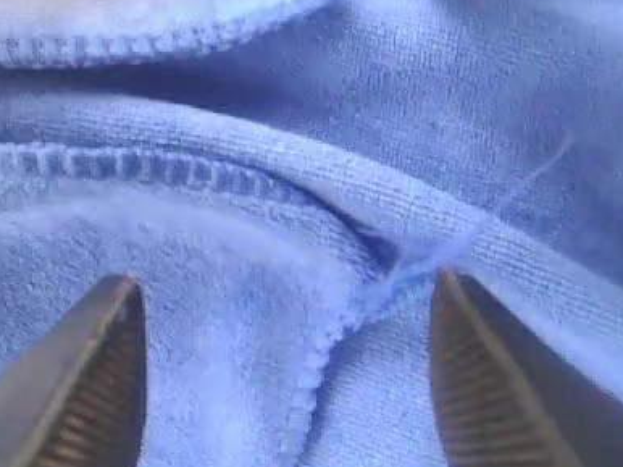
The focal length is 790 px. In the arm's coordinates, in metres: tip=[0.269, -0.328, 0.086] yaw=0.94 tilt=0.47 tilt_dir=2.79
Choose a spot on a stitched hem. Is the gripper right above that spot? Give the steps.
Stitched hem: pixel (317, 366)
Where the gripper would land: (314, 289)
Error right in the image ≈ 0.000 m
Error up in the image ≈ -0.016 m
Image right, in the arm's axes = (cos(yaw), sin(yaw)) = (cos(0.94), sin(0.94)) = (0.590, 0.808)
Image up, in the arm's axes = (-sin(yaw), cos(yaw)) = (-0.808, 0.590)
Move = error right × image right + error up × image up = 0.000 × (0.590, 0.808) + (-0.016) × (-0.808, 0.590) = (0.013, -0.009) m
New position = tip + move = (0.269, -0.328) + (0.013, -0.009) = (0.282, -0.337) m
Distance to move = √(0.013² + (-0.009)²) = 0.016 m
Lined up (within 0.02 m)? 0.016 < 0.02, so yes
